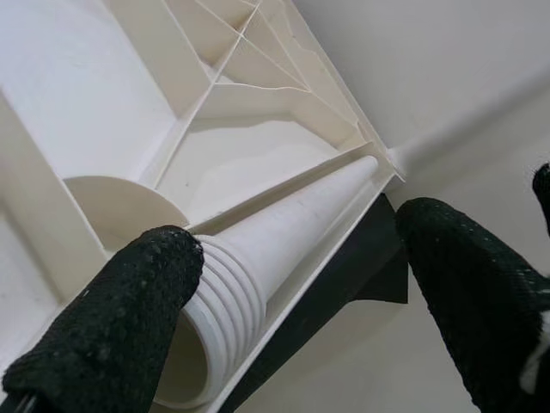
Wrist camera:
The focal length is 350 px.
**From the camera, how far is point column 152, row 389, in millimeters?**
70 mm

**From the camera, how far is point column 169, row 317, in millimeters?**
78 mm

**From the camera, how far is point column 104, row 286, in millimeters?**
64 mm

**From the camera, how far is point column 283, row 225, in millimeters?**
148 mm

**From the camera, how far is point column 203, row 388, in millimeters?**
89 mm

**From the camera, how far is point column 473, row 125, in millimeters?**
434 mm

